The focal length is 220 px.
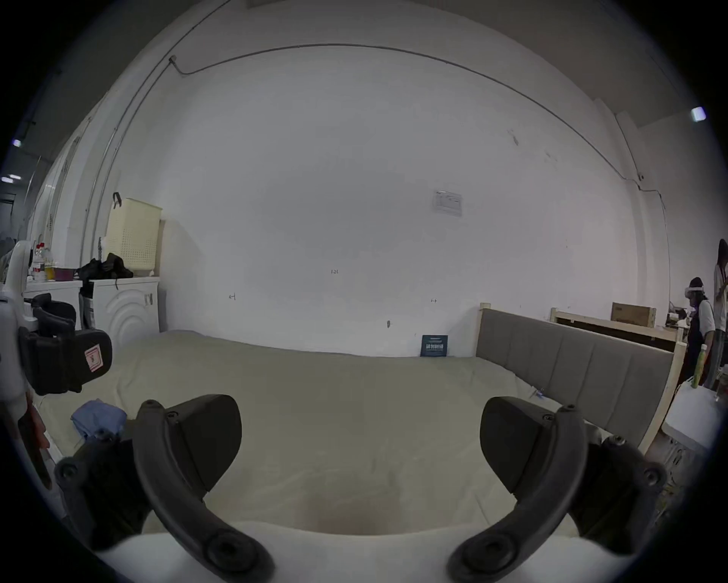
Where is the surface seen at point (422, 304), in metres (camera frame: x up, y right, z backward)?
(-0.075, 0.354, -1.277)

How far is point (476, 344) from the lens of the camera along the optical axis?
1.255 metres

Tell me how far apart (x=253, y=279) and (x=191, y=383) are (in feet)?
2.438

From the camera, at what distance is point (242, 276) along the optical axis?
3.889 ft

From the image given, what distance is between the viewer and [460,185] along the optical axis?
49.68 inches

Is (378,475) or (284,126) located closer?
(378,475)

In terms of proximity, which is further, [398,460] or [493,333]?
[493,333]

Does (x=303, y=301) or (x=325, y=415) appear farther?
(x=303, y=301)

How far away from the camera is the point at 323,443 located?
1.480ft

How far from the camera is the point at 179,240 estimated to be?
3.715ft

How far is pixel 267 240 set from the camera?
1.187 metres

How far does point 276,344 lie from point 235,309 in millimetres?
344

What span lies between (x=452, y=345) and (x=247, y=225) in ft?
4.943

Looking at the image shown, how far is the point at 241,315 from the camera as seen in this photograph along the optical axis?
119.4cm

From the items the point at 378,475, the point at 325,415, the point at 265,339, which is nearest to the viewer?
the point at 378,475

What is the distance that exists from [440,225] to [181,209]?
1.826 metres

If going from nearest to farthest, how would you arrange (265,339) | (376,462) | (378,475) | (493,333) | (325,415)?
1. (378,475)
2. (376,462)
3. (325,415)
4. (493,333)
5. (265,339)

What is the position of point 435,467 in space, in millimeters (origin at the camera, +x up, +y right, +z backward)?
(-410, 167, -377)

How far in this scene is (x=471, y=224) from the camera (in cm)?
128.0

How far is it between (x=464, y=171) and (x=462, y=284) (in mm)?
798

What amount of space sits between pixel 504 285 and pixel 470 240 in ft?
1.377

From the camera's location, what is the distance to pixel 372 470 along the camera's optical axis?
37.4 centimetres

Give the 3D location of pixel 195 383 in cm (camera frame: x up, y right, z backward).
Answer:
(-33.4, -61.6, -57.9)
